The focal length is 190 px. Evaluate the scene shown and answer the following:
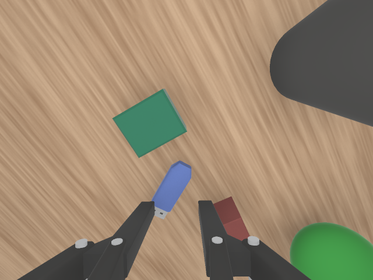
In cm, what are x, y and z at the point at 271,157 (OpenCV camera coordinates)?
(6.4, 1.3, 14.2)

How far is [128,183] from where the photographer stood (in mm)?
144

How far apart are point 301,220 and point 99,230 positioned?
0.167 metres

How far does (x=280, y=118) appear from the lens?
134 mm

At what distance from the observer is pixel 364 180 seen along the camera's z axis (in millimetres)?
150

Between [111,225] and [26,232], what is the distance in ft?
0.224

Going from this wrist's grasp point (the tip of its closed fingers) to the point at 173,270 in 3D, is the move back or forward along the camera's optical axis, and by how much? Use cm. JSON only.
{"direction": "forward", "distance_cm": 3.0}

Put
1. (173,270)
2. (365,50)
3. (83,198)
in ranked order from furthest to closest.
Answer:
(173,270) → (83,198) → (365,50)

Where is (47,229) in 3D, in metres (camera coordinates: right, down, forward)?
(-0.112, 0.072, 0.153)

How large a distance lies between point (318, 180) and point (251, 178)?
54 millimetres

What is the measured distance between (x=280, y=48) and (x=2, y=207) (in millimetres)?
225

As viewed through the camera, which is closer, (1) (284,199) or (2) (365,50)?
(2) (365,50)

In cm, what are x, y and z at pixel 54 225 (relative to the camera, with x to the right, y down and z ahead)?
(-10.5, 6.8, 15.2)

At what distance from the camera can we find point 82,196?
14.6 cm

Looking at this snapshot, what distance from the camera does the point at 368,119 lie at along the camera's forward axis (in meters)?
0.065

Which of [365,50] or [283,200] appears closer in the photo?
[365,50]

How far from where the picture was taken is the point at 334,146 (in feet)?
0.465

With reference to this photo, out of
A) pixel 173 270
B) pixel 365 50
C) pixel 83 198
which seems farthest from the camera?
pixel 173 270

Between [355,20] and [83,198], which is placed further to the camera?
[83,198]

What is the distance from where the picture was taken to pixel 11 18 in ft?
0.369

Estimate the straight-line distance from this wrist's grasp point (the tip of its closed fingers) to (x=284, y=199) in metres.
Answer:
0.087

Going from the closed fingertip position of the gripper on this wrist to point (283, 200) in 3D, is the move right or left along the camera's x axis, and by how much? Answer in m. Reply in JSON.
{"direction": "right", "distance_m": 0.085}

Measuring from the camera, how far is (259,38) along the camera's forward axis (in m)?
0.120

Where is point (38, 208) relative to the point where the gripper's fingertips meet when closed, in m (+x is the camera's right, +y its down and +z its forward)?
(-0.108, 0.004, 0.009)

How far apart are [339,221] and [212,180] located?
0.116 meters

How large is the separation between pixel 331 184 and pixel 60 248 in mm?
226

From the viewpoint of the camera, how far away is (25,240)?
15.5 centimetres
